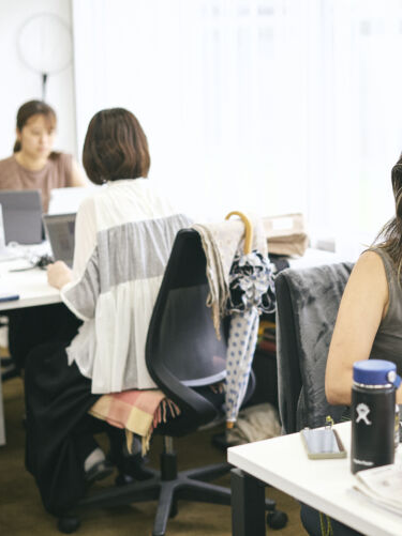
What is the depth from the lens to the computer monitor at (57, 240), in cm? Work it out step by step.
Edge pixels: (71, 213), (68, 266)
True span across the view ~ 19.4 cm
Apparent span = sqrt((71 - 68)**2 + (266 - 213)**2) = 53 px
Focal length ~ 850 px
Depth = focal length * true span / apparent span = 850 * 19.4 / 53 = 311.1 cm
